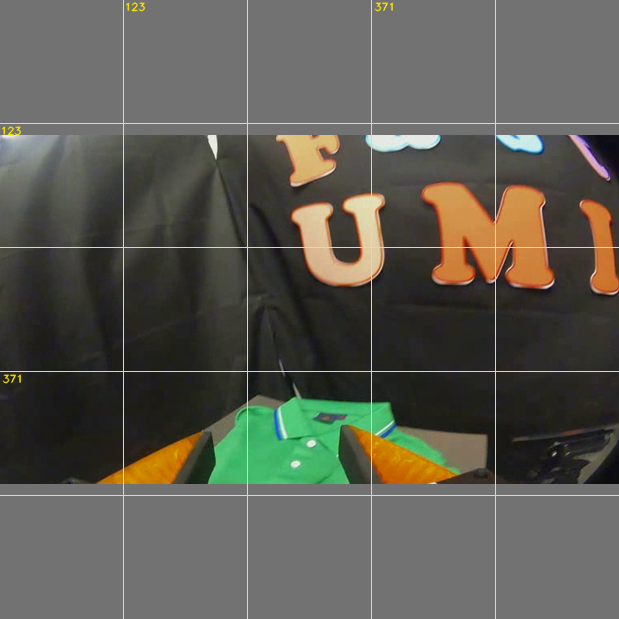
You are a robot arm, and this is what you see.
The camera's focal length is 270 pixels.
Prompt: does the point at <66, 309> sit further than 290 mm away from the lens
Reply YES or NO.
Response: YES.

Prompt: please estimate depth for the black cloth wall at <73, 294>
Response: Approximately 561 mm.

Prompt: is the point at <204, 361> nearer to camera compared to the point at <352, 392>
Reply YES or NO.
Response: YES.

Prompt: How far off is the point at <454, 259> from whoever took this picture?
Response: Approximately 694 mm.

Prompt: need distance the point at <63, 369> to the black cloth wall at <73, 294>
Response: Approximately 269 mm.

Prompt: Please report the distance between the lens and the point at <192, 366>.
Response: Approximately 895 mm.

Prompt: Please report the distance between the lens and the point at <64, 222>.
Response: Approximately 519 mm.

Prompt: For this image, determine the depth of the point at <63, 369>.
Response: Approximately 514 mm.

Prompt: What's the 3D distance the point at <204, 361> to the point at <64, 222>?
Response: Approximately 791 mm.

